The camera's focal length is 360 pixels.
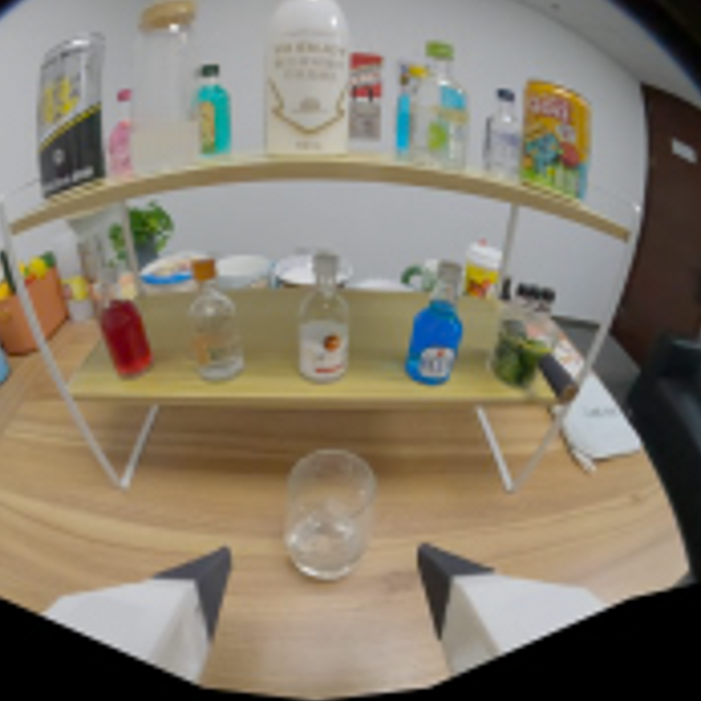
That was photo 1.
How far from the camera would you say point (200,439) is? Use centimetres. 41.7
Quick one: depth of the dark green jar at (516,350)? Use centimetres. 27.8
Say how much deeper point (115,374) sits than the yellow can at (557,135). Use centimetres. 9.9
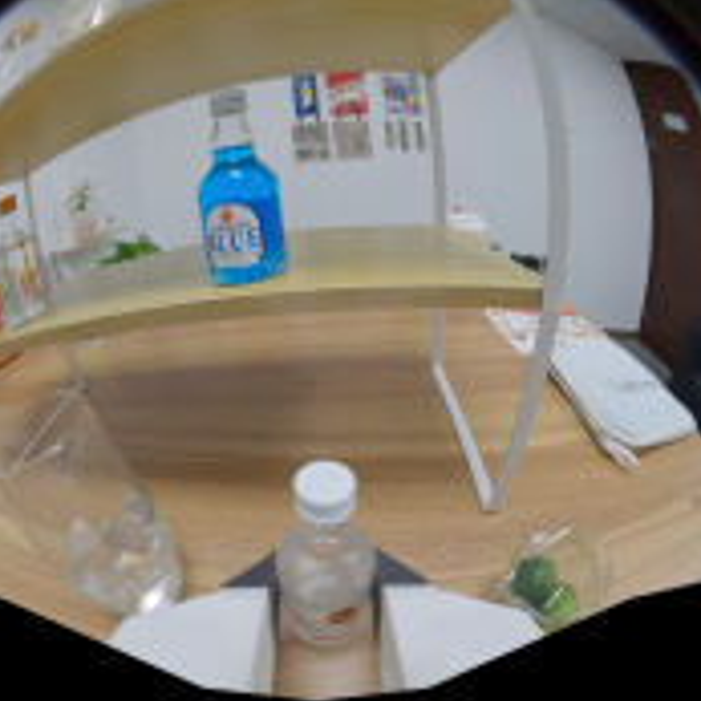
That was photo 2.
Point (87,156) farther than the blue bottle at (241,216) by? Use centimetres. 97.4
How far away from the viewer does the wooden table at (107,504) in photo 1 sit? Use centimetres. 31.4
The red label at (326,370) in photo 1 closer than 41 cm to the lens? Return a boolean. True
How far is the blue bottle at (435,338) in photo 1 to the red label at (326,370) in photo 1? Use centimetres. 8.8
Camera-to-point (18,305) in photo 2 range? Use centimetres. 15.5
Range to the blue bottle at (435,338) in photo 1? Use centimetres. 26.5
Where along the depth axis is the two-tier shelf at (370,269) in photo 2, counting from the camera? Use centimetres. 17.1
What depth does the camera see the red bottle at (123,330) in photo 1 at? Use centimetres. 24.5
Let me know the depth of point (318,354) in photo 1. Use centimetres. 26.4
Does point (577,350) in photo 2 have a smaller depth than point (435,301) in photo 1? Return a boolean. False
